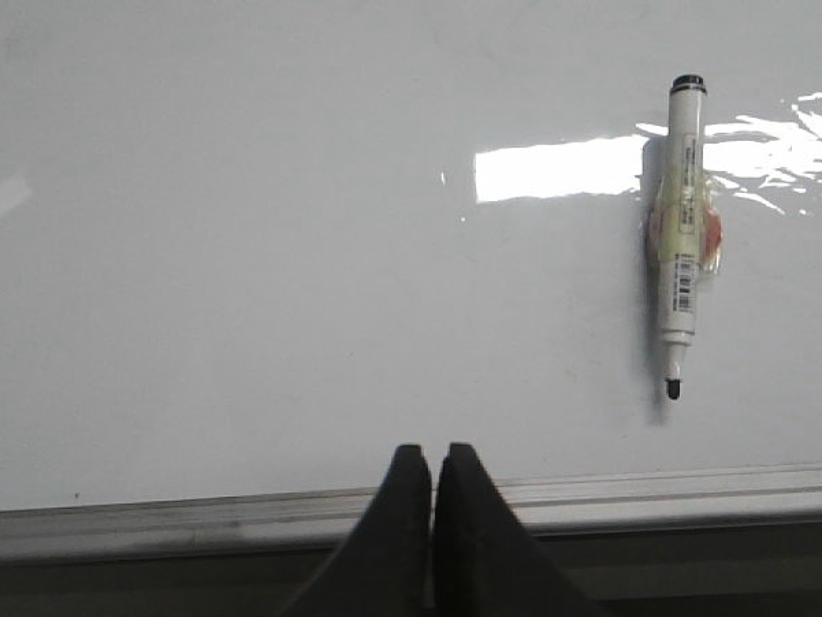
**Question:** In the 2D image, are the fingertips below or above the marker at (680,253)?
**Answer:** below

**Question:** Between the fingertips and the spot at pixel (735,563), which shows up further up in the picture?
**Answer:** the fingertips

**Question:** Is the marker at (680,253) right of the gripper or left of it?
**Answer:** right

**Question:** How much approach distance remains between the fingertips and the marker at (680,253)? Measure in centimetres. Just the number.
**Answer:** 16.0

